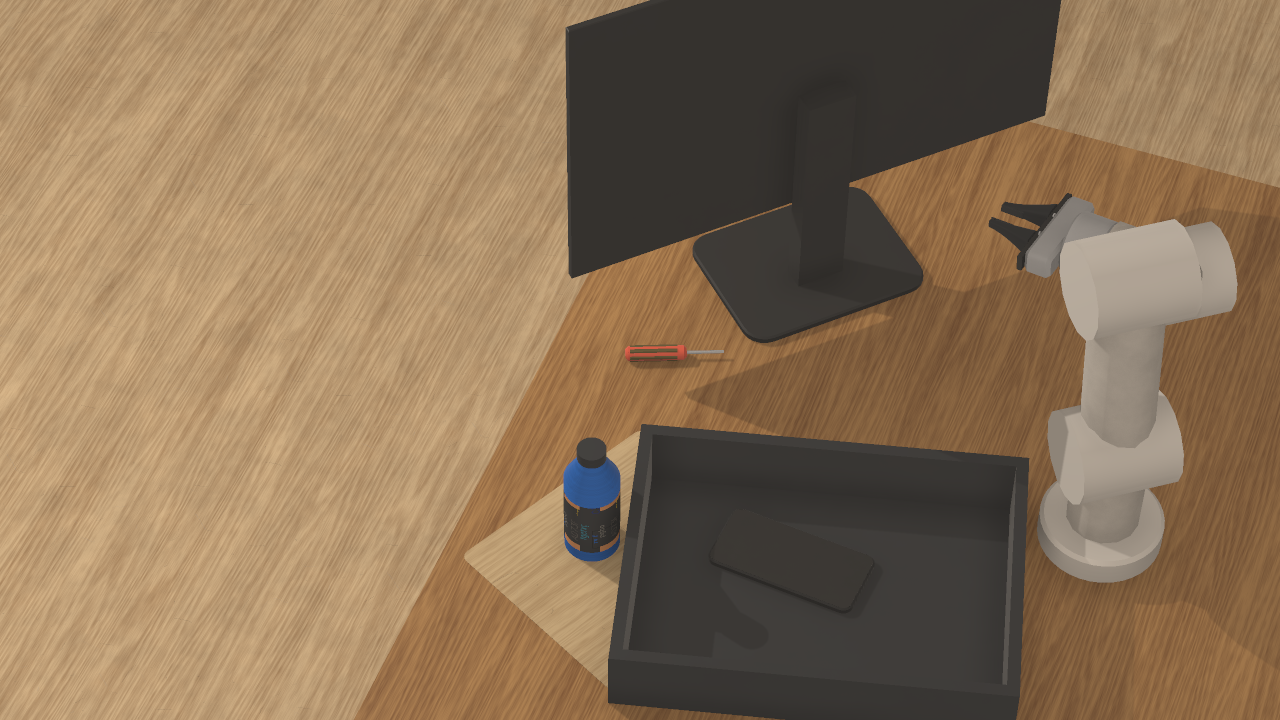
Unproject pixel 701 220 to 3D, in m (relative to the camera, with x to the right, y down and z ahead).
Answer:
(0.065, -0.149, 3.492)

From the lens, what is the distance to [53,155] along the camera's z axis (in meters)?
4.845

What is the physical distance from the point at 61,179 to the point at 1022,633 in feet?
6.627

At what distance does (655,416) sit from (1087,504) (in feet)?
1.577

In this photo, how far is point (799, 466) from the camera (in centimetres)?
339.2

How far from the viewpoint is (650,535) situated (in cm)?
338.3

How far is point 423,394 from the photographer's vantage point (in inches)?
178.98

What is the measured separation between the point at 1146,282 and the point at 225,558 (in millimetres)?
1665

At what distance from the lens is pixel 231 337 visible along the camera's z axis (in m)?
4.613

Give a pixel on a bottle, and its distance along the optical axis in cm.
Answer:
(591,503), 329.2 cm

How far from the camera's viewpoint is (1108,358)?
316.1 centimetres

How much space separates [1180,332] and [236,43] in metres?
1.923

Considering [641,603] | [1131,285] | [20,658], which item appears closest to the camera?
[1131,285]

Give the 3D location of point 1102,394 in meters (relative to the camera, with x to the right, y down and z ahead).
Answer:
(0.451, 0.034, 3.195)

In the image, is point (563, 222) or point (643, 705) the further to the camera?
point (563, 222)

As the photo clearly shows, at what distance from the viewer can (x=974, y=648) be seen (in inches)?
129.61

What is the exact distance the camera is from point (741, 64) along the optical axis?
3.343 metres

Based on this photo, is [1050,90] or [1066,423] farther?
[1050,90]
